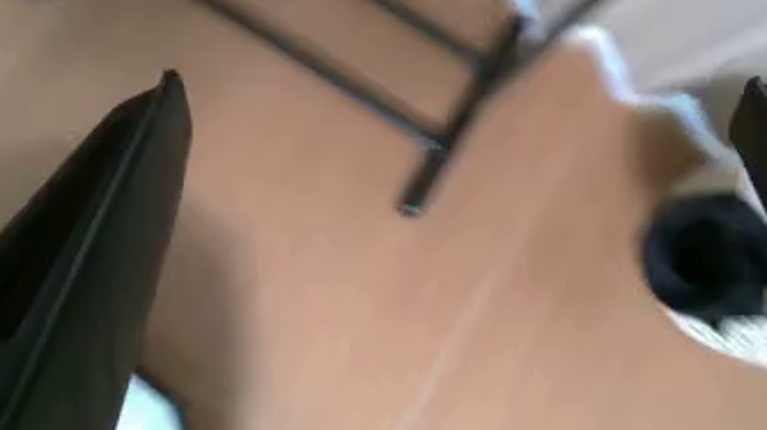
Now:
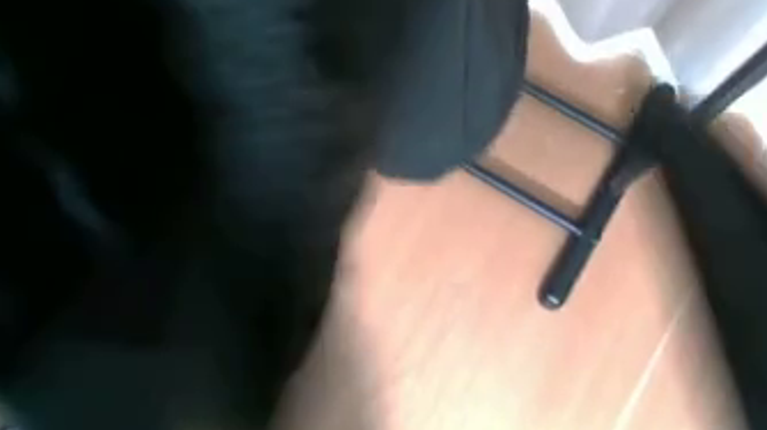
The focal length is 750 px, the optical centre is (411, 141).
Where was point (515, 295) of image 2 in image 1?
[377, 204]
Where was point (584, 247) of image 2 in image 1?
[444, 161]
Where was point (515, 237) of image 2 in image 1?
[378, 153]
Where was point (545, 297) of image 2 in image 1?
[404, 208]
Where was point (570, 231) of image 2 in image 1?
[430, 146]
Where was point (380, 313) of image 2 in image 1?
[248, 218]
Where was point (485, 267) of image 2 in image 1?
[350, 177]
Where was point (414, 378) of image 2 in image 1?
[279, 278]
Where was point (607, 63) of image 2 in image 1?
out of view
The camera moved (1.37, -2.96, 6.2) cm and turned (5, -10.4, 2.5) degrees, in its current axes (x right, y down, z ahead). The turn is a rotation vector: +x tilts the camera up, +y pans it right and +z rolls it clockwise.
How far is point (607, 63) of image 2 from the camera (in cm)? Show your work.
Same point in image 1: out of view, so can't triangulate
Depth by eye ≈ 123.9 cm
